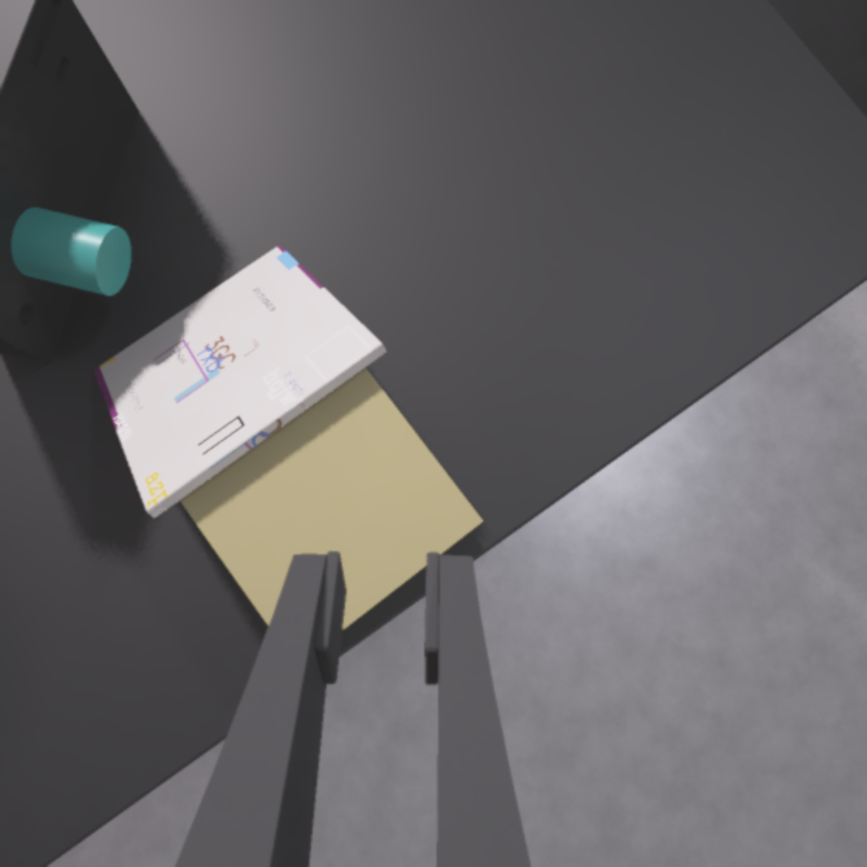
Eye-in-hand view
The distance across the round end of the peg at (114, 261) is 3.2 cm.
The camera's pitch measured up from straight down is 10°.
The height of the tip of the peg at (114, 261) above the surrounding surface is 3.9 cm.
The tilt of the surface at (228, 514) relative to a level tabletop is 0°.
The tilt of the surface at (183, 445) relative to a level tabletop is 37°.
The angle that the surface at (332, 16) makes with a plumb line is 90°.
